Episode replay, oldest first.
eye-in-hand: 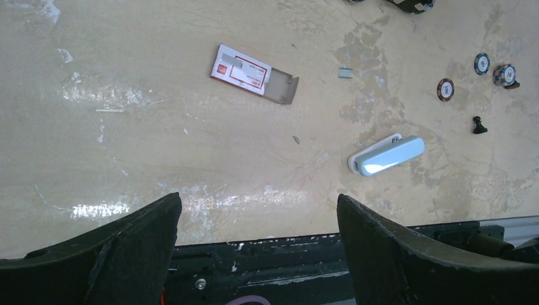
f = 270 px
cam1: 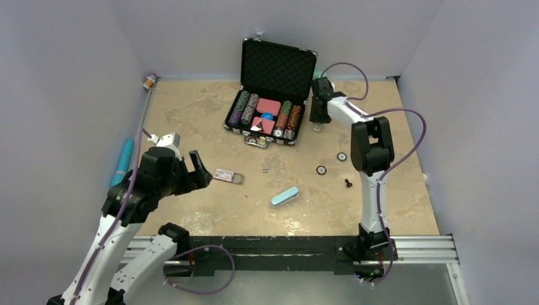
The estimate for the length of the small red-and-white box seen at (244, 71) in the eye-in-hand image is 0.110 metres.
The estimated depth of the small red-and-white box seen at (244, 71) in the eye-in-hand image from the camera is 0.330 metres.
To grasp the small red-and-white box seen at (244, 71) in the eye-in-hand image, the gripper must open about 0.040 metres.
